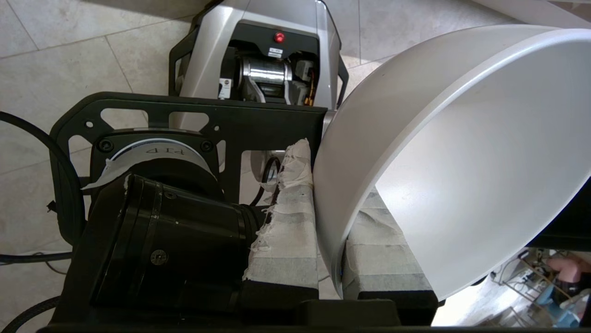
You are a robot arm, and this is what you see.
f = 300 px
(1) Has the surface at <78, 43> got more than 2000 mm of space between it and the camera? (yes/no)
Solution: No.
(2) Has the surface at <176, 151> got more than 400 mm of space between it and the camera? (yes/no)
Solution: No.
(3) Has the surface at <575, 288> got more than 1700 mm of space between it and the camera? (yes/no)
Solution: Yes.
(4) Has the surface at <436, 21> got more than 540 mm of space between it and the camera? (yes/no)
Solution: Yes.
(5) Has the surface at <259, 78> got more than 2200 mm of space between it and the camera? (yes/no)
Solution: No.
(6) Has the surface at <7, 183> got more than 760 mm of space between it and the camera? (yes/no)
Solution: Yes.
